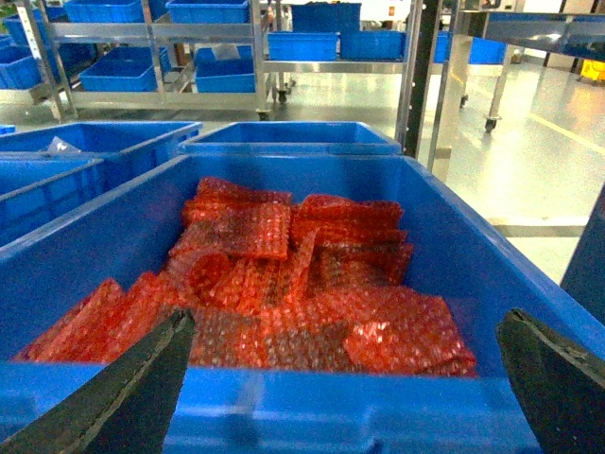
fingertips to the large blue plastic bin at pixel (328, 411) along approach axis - 1.0 centimetres.
